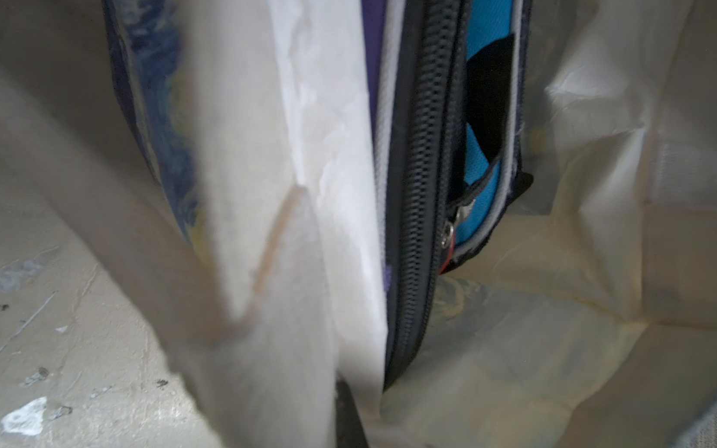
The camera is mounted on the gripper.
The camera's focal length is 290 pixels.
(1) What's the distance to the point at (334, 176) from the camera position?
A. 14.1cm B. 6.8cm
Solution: B.
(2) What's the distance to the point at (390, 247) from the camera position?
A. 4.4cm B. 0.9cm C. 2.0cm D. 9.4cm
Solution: D.
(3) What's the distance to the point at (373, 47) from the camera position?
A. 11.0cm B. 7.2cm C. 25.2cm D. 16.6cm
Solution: B.
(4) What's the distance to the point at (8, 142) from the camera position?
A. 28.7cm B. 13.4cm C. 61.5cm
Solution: B.
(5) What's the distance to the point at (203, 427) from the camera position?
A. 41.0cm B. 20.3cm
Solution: B.
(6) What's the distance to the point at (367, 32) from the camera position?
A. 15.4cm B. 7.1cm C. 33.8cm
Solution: B.
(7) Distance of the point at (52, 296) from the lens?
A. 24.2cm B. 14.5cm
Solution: B.
